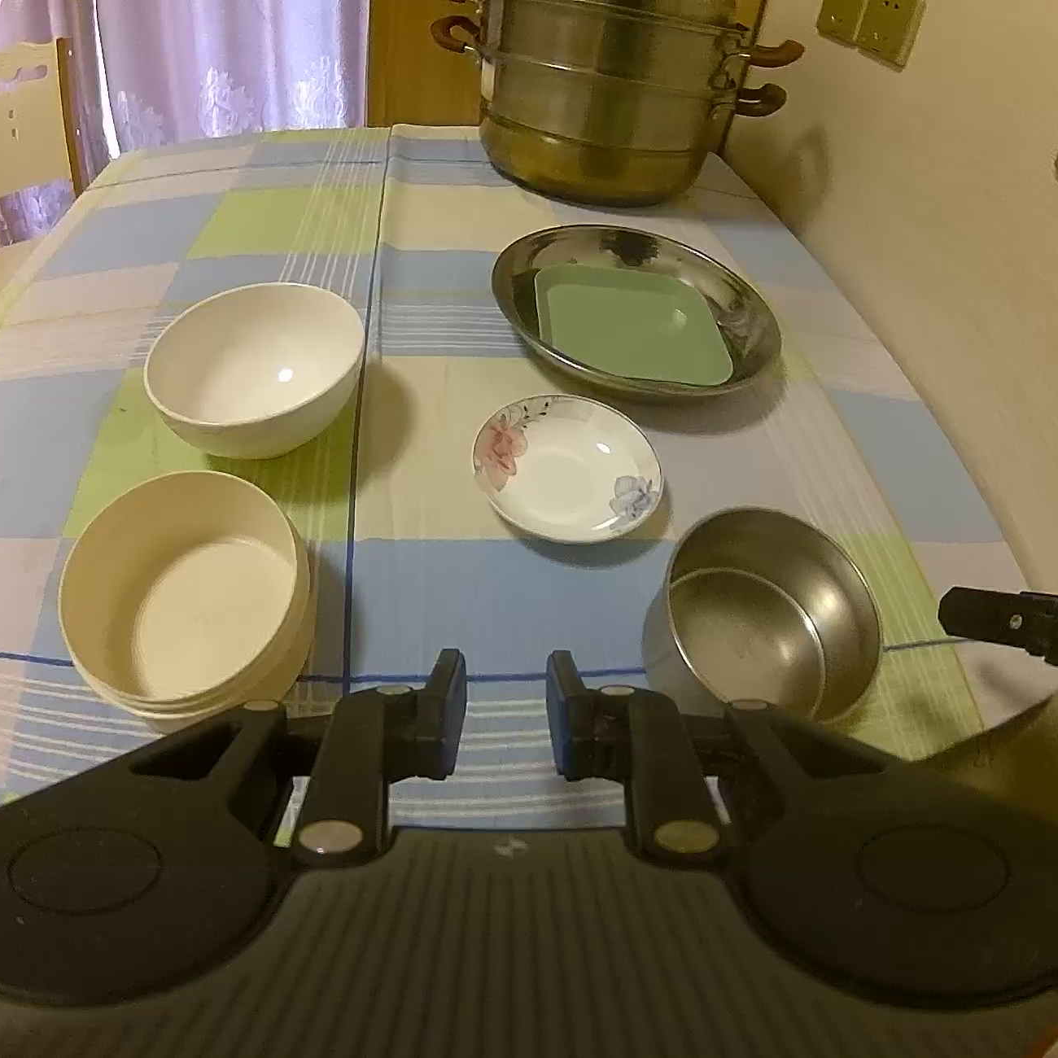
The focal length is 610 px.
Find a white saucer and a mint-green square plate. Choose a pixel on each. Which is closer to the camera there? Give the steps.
White saucer: pixel (567, 469), depth ~ 34.8 cm
Mint-green square plate: pixel (631, 325), depth ~ 43.8 cm
Comparison: 34.8 < 43.8
Answer: white saucer
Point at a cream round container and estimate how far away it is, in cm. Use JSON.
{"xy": [188, 583], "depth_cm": 27.7}
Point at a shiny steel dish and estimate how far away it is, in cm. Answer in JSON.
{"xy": [752, 325], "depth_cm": 41.8}
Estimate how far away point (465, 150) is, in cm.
63.7
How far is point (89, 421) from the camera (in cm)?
33.5
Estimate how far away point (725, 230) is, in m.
0.58
